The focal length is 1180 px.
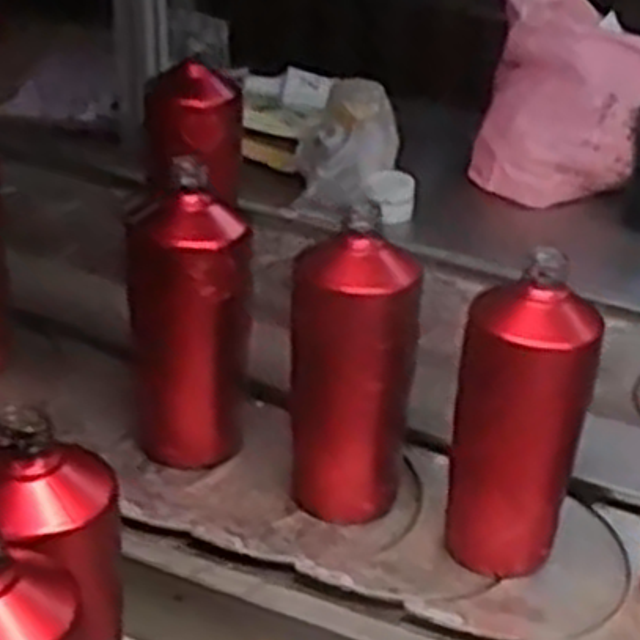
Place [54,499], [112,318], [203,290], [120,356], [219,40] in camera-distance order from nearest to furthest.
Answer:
[54,499] → [203,290] → [120,356] → [112,318] → [219,40]

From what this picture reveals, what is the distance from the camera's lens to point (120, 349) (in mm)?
917

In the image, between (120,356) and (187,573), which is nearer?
(187,573)

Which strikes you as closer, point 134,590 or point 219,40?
point 134,590

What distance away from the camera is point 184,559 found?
0.745m

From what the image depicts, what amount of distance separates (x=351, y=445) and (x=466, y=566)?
11.2cm

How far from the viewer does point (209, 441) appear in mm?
886

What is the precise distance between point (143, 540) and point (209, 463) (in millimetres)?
136

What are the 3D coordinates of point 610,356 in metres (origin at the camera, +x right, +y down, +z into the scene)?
(0.260, 0.032, 1.042)

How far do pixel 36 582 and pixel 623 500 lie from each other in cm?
48.6

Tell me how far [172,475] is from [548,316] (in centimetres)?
31.0

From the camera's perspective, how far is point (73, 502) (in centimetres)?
55.3

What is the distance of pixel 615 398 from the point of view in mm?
1031

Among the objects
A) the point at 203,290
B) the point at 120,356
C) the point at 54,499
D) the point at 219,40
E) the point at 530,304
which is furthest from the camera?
the point at 219,40

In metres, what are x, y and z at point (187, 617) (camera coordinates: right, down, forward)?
(-0.084, 0.188, 0.745)

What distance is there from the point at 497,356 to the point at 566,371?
4.3 cm

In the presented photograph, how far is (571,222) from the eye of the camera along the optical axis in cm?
145.3

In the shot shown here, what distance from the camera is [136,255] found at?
82.4 cm

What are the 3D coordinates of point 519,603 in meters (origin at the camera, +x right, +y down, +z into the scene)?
(0.130, 0.185, 0.754)

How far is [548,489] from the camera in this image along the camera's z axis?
0.737 meters

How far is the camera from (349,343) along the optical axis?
2.494 feet

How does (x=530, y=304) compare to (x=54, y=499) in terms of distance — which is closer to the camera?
(x=54, y=499)

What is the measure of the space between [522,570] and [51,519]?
35.6 centimetres
